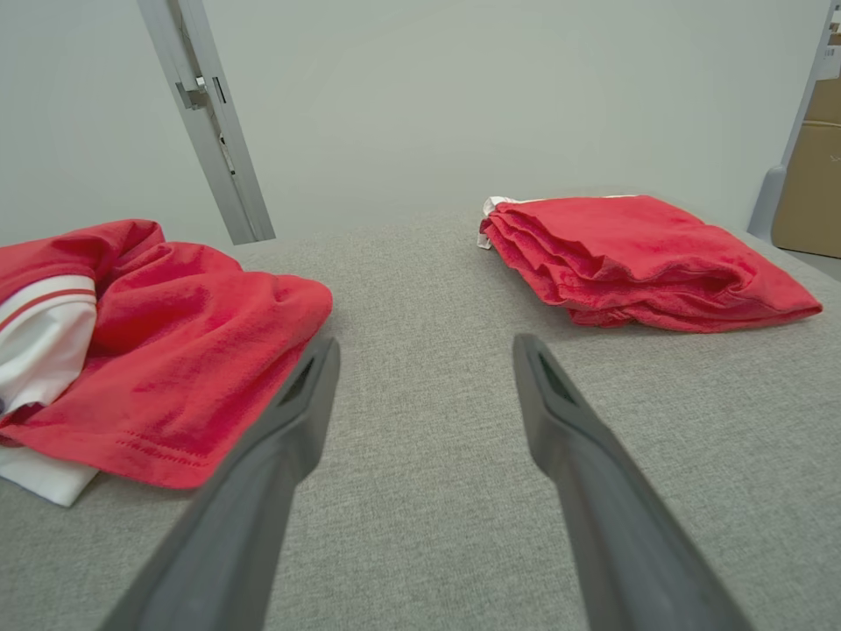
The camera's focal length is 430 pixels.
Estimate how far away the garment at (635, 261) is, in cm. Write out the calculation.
Physical size ~ 17.5 cm
Opposite edges: (500, 253), (781, 270)
Size in pixels = sqrt((781 - 500)**2 + (270 - 253)**2) = 282 px
Depth = focal length * physical size / size in pixels = 430 * 17.5 / 282 = 26.7 cm
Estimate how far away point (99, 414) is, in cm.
20.6
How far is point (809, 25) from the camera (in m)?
0.670
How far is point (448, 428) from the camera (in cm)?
21.8
